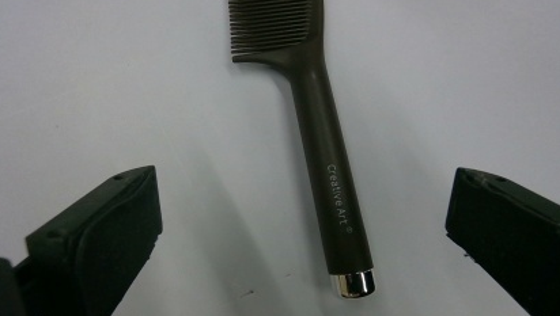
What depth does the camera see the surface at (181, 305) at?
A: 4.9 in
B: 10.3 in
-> A
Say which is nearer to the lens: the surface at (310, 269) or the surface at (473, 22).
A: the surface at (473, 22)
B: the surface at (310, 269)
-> B
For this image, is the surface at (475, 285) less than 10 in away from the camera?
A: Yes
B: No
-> A
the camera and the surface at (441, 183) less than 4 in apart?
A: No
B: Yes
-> A
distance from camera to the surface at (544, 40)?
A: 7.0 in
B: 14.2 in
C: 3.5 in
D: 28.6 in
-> A
